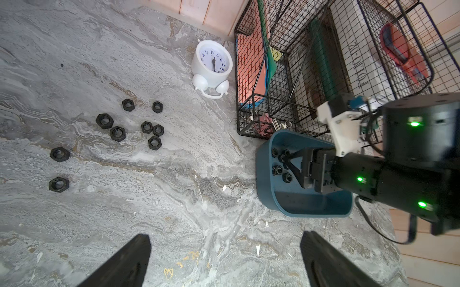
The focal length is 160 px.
What offset, measured in the gripper's frame, separates the fingertips from the white box seen at (361,49)? No need to be exact.

right 271 millimeters; up 105 millimeters; forward 306 millimeters

lateral/vertical alignment correction for the white alarm clock seen at (212,62)
No need to be exact.

left 29 millimeters; up 84 millimeters

Ignoring left-right and up-down, how far ahead of the fingers along the approach axis is the white alarm clock seen at (212,62)? No need to be exact.

334 millimeters

